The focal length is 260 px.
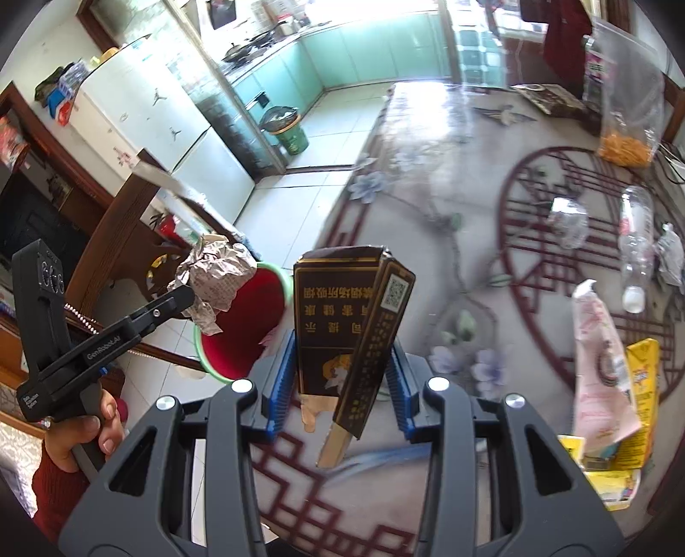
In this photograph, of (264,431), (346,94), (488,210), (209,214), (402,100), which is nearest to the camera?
(264,431)

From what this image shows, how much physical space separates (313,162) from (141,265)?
150.2 cm

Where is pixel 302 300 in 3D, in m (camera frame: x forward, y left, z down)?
(0.107, 0.016, 0.013)

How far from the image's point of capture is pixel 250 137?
5.135 feet

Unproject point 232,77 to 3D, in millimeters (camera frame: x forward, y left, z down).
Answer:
(1456, 811, -1425)

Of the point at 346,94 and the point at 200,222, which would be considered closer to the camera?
the point at 200,222

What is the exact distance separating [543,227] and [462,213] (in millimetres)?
113

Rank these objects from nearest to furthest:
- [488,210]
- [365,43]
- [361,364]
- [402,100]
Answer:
[361,364], [488,210], [402,100], [365,43]

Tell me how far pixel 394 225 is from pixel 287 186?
4.979 ft

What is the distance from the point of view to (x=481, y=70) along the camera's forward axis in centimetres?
73.4

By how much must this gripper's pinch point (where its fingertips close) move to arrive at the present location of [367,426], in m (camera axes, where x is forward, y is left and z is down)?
(0.100, -0.026, 0.121)

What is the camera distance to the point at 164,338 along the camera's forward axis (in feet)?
4.67

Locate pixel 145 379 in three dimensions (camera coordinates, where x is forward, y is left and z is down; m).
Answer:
(1.320, 1.343, 0.764)

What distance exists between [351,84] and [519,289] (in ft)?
9.14

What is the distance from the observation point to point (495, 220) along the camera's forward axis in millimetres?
288

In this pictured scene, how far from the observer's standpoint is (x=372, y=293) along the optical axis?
0.291 ft

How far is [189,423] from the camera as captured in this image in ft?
0.20

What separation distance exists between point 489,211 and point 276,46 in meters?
2.44

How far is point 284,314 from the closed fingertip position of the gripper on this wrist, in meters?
0.22

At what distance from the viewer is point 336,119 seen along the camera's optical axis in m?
1.97

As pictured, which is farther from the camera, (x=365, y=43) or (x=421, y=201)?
(x=365, y=43)

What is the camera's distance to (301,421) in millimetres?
251

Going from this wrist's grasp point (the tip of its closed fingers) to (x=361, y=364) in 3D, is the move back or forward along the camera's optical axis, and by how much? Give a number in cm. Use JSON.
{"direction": "back", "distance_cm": 3.8}

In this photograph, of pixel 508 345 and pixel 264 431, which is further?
pixel 508 345

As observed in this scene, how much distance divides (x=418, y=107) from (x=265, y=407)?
0.57m

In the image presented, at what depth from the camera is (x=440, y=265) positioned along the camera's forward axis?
0.940 ft

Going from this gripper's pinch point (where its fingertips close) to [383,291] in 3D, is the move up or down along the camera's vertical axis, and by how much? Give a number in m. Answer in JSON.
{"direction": "up", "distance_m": 0.029}
